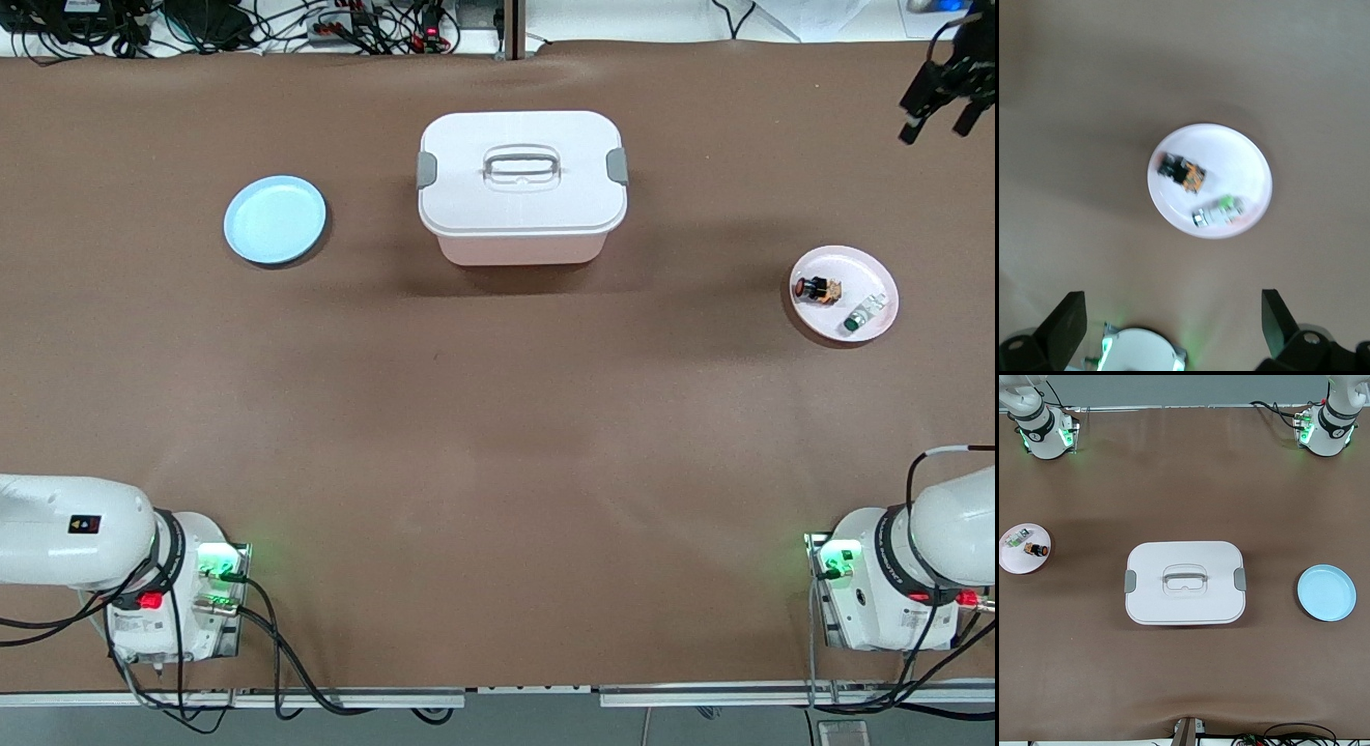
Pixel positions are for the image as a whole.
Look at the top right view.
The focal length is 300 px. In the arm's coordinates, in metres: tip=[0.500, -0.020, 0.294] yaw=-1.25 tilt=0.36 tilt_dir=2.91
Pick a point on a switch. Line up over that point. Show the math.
Switch: pixel (1184, 174)
Going straight down, the gripper lands at: (1222, 145)
Error right in the image ≈ -0.052 m
Error up in the image ≈ -0.041 m
Image right, in the arm's axes = (cos(yaw), sin(yaw)) = (cos(-1.25), sin(-1.25)) = (0.315, -0.949)
Image up, in the arm's axes = (-sin(yaw), cos(yaw)) = (0.949, 0.315)
Move = error right × image right + error up × image up = -0.052 × (0.315, -0.949) + (-0.041) × (0.949, 0.315) = (-0.055, 0.036) m
Target = tip + move = (0.500, -0.020) + (-0.055, 0.036) = (0.445, 0.016) m
Length of the move = √((-0.055)² + 0.036²) = 0.066 m
Lined up to begin with (within 0.02 m)? 0.066 ≥ 0.02, so no
